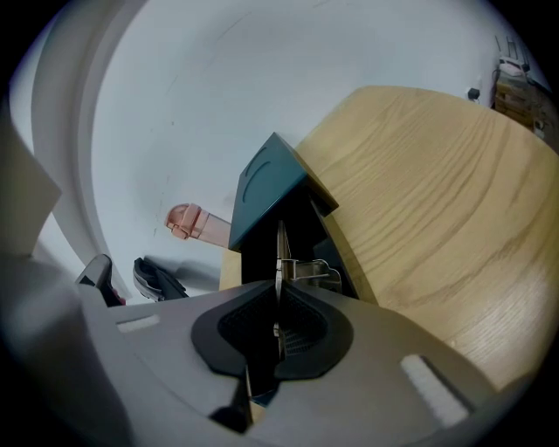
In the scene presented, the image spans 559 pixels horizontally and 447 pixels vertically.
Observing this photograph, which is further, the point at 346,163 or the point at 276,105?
the point at 276,105

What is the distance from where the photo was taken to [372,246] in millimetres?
109

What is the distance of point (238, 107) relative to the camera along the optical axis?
23.8 centimetres

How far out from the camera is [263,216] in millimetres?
146

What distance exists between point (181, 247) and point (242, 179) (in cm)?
49.7

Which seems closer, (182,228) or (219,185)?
(182,228)

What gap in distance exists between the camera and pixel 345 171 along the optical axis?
0.553 ft

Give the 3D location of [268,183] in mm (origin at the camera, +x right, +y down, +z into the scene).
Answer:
(-14, -49, 170)

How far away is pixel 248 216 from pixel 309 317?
139 millimetres

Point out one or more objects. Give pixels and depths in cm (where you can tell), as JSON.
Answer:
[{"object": "pink bottle", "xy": [194, 223], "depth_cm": 28.1}, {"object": "box", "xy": [263, 254]}]

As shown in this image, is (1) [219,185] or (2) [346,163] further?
(1) [219,185]

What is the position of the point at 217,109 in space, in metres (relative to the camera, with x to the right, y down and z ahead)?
(-0.143, -0.254, 0.231)

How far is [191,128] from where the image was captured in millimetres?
247

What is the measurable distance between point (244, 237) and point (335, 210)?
0.121m

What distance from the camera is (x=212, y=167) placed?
1.068 feet

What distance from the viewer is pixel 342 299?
74 mm

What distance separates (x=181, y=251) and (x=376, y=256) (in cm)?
73.9

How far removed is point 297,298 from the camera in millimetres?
80
